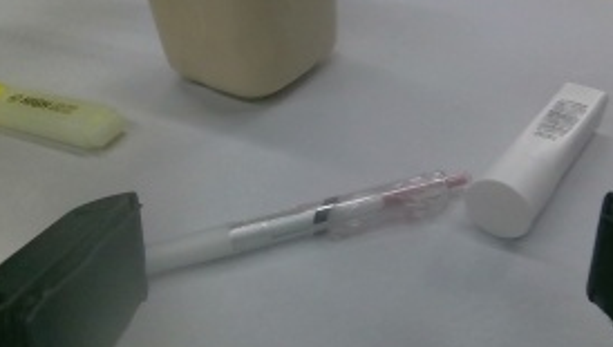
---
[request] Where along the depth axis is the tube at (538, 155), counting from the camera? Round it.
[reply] 0.18 m
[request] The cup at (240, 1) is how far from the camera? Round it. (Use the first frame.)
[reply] 0.22 m
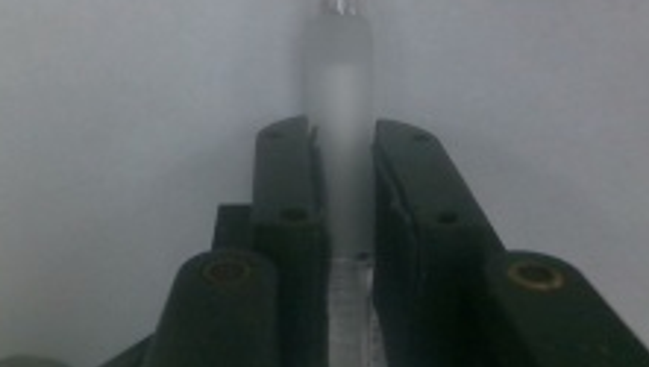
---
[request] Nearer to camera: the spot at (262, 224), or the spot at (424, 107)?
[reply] The spot at (262, 224)
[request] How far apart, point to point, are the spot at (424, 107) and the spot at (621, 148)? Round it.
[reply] 0.04 m
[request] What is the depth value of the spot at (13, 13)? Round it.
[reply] 0.11 m
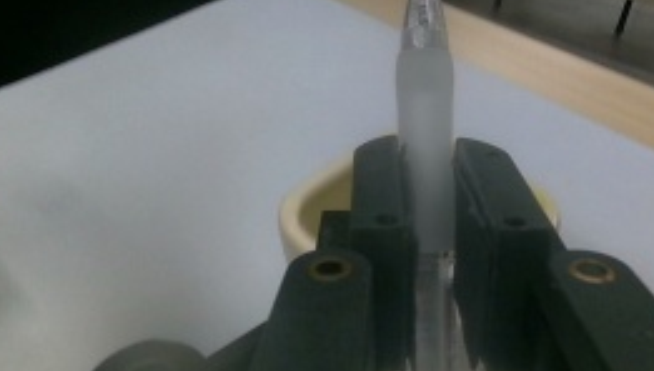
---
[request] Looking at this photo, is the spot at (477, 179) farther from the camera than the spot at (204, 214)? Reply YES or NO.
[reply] NO
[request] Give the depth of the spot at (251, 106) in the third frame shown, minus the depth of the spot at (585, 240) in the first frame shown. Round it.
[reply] 0.25 m
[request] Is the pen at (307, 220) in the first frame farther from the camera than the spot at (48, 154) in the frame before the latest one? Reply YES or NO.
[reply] YES
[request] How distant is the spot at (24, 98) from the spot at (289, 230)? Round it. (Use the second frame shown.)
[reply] 0.07 m
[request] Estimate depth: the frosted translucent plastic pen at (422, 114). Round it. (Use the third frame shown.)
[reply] 0.09 m
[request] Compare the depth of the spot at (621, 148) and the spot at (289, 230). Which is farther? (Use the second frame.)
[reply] The spot at (621, 148)
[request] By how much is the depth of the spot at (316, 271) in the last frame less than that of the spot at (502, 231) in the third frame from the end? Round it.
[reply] 0.10 m
